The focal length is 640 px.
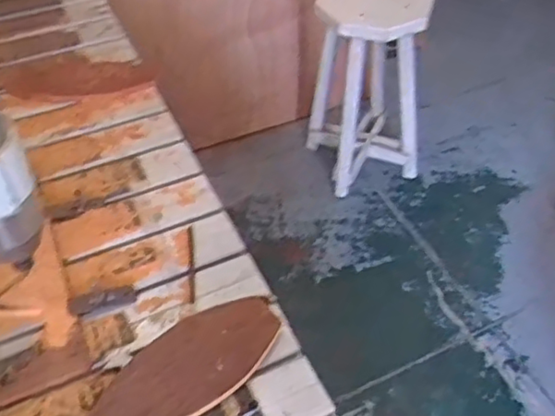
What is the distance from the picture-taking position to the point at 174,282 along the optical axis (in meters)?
0.97

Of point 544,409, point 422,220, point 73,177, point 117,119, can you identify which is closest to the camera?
point 73,177

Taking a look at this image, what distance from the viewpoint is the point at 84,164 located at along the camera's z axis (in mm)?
1132

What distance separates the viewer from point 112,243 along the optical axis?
1.01 meters

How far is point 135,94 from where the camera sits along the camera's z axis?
1287 mm

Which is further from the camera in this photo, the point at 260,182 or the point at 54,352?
the point at 260,182

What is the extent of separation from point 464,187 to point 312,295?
70.4cm

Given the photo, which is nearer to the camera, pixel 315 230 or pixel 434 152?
pixel 315 230

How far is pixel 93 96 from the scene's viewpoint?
1.26 meters

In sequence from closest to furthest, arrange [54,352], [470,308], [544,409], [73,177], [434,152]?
[54,352] < [73,177] < [544,409] < [470,308] < [434,152]

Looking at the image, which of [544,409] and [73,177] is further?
[544,409]

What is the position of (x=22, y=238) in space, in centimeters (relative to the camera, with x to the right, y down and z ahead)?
(-34.6, 4.1, 87.6)

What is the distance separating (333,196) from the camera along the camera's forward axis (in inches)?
82.69

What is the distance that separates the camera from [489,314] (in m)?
1.77

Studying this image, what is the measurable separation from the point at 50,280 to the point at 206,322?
248 mm

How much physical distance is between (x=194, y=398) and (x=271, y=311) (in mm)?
161

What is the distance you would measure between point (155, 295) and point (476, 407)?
102.4cm

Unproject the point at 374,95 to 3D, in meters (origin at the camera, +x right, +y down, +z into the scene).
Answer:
(0.317, -0.369, 2.062)

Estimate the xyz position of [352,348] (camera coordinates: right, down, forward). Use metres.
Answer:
(0.200, 0.374, 1.702)

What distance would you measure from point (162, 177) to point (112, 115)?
0.680 ft

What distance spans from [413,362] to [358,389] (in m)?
0.17

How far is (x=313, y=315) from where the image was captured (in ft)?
5.76

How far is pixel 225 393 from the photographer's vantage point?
837 mm
